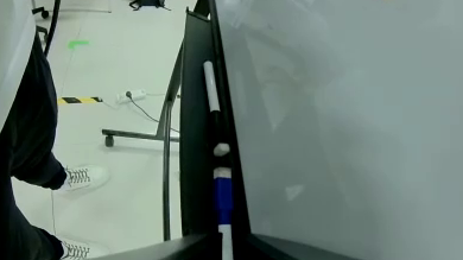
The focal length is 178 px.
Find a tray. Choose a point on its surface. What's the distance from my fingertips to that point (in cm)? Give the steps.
Where the fingertips would meet: at (221, 227), depth ≈ 10.7 cm
Tray: at (197, 185), depth ≈ 13.5 cm
Forward = object depth − fingertip depth = 13.5 − 10.7 = 2.8 cm
Right of the fingertips ≈ -2.0 cm
Down from the fingertips ≈ -2.0 cm
Straight-line distance = √(forward² + right² + down²) = √(2.8² + (-2.0)² + (-2.0)²) = 4.0 cm
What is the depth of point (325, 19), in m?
0.081
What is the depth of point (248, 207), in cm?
13.1
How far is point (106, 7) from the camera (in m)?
1.108
